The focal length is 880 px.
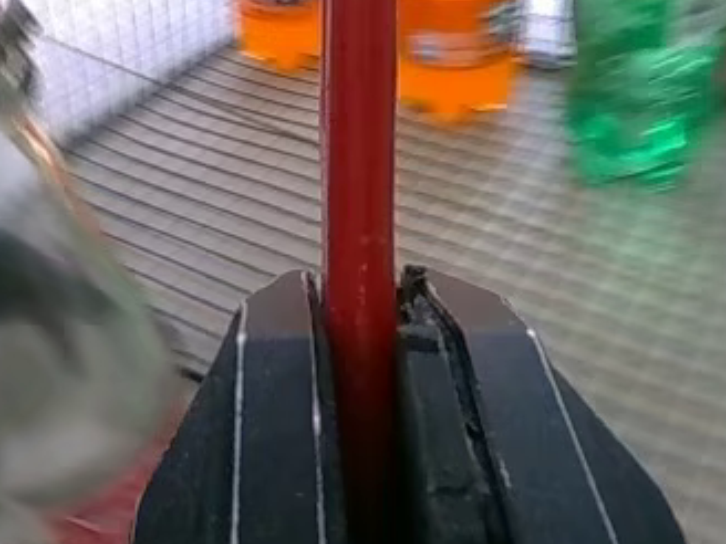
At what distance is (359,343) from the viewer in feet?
0.258

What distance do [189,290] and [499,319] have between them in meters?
0.245

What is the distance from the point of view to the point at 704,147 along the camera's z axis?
0.370 m

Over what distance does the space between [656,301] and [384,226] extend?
0.248m

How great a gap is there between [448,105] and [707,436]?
0.610 feet

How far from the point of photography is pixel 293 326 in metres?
0.079

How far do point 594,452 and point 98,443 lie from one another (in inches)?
3.71

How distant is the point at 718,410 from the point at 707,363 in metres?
0.019

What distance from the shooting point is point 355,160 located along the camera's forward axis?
78 millimetres

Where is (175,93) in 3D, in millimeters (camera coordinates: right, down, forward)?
(-94, -89, 428)

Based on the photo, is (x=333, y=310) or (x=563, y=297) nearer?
(x=333, y=310)

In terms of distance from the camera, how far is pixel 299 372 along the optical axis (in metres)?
0.073

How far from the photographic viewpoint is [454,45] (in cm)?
36.7

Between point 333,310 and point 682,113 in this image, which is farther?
point 682,113

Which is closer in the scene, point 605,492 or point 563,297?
point 605,492

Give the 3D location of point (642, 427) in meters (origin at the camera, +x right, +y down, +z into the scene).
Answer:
(0.080, 0.045, 0.267)

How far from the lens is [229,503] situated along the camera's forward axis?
0.204 ft

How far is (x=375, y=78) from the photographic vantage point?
0.261ft

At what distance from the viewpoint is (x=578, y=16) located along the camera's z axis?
1.066 ft

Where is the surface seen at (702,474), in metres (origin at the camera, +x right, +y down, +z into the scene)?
(0.092, 0.055, 0.254)

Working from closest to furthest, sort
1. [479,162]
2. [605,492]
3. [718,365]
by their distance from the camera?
1. [605,492]
2. [718,365]
3. [479,162]

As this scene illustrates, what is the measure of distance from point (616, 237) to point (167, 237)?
0.170m

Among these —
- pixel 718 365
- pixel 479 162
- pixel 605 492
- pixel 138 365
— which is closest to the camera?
pixel 605 492
